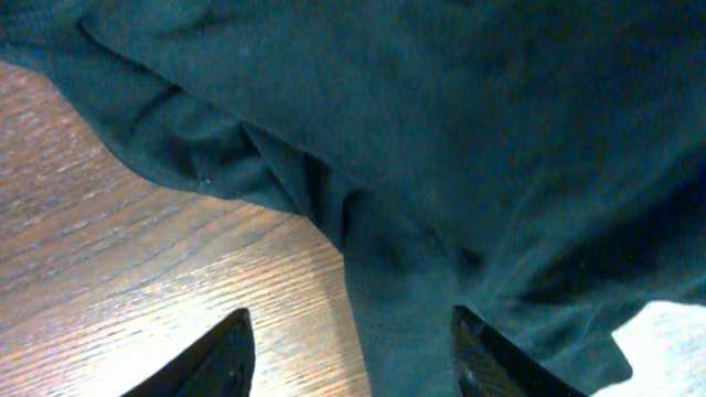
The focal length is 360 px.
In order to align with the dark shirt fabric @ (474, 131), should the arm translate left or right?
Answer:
right
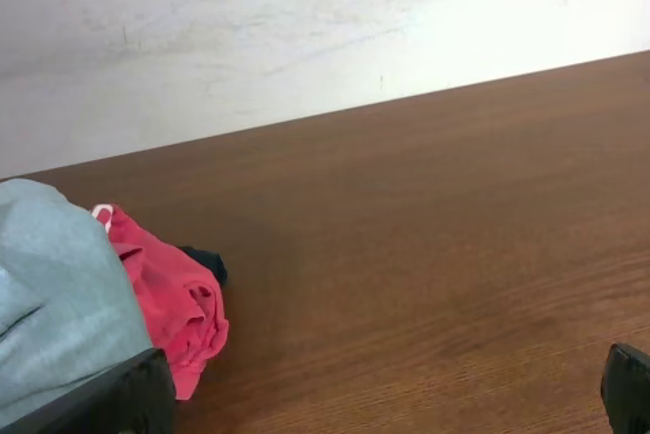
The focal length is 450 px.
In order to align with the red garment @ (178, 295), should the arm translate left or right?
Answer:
left
